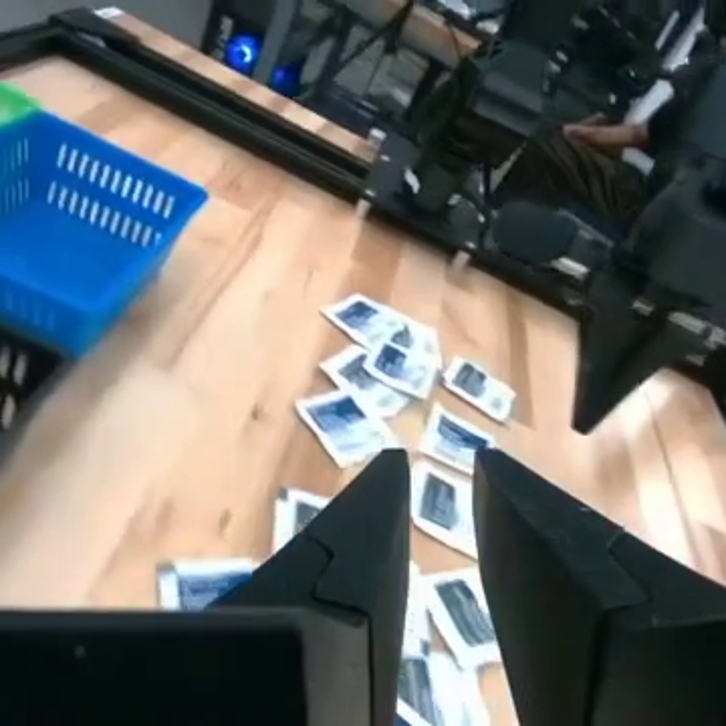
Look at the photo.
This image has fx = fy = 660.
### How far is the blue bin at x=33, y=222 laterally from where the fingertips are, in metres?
left by 0.22 m

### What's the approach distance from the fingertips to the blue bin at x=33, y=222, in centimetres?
~30 cm

